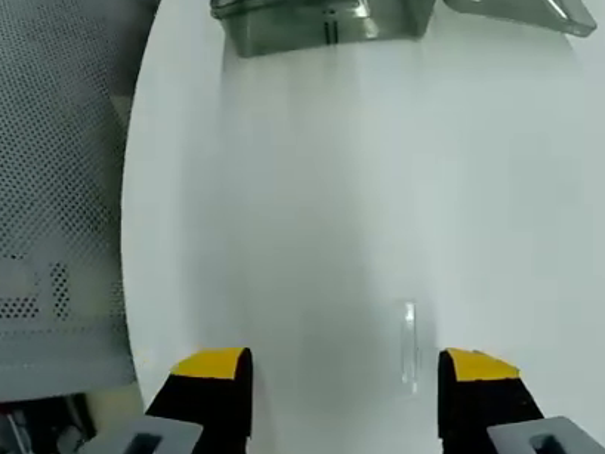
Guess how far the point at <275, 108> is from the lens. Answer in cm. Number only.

15.5

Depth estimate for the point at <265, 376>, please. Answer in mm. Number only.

135

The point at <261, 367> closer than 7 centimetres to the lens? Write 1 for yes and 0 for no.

0

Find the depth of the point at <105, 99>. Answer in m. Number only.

0.175

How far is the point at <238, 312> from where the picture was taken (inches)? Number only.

5.6

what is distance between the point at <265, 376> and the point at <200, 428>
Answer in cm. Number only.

7.4

